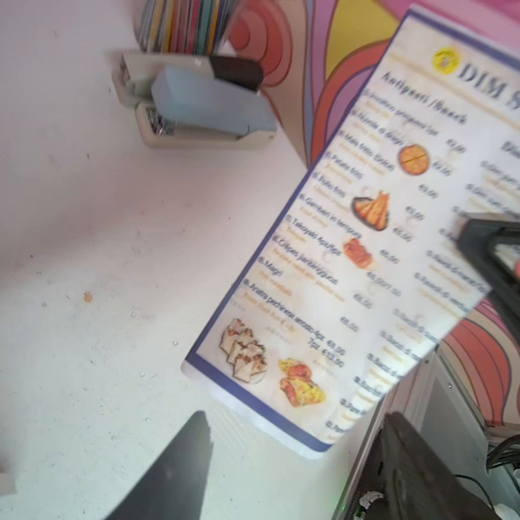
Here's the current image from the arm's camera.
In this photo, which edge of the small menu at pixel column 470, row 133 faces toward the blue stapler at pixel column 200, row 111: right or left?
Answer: left
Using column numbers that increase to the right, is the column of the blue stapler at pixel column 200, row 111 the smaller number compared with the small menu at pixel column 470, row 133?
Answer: yes
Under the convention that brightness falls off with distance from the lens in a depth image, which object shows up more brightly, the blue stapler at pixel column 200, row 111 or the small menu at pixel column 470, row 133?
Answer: the small menu
